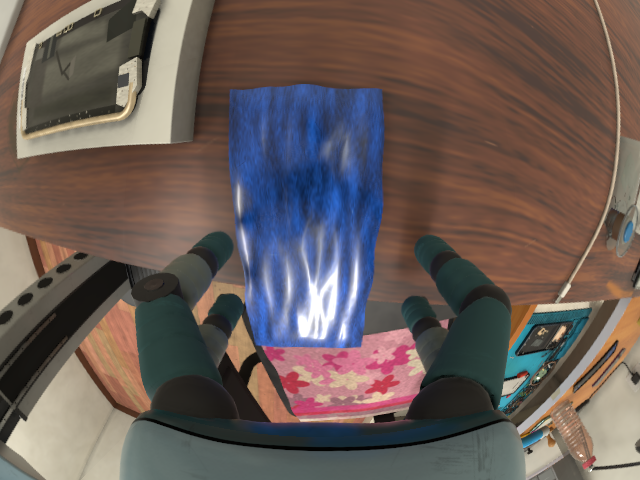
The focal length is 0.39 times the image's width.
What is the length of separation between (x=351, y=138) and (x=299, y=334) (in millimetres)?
129

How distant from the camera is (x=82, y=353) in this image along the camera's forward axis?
140.3cm

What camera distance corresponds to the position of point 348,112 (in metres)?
0.11

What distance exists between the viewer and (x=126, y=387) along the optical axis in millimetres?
1549

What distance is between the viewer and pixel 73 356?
128.3 cm

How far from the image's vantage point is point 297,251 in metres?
0.14

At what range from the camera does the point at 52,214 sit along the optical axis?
13.0cm

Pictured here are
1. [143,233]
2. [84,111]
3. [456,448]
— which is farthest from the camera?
[143,233]

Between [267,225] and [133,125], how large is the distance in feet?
0.30

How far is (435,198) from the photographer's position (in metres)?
0.13

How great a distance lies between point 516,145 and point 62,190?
13.05 inches

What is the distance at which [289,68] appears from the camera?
10.4cm

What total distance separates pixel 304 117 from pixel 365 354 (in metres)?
0.55

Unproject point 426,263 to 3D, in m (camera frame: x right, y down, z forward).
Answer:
(0.047, 0.010, 0.103)

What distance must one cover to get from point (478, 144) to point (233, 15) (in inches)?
6.05

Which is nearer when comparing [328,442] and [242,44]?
[328,442]

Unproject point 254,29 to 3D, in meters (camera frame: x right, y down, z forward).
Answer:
(-0.034, -0.108, 0.094)

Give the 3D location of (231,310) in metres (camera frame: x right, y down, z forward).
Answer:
(-0.046, 0.036, 0.121)

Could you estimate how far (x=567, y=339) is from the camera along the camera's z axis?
0.34 m

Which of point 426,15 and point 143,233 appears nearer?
point 426,15

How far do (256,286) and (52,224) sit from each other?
0.685 ft

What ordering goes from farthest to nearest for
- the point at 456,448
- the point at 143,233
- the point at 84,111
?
the point at 143,233 → the point at 84,111 → the point at 456,448

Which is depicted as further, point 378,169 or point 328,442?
point 378,169
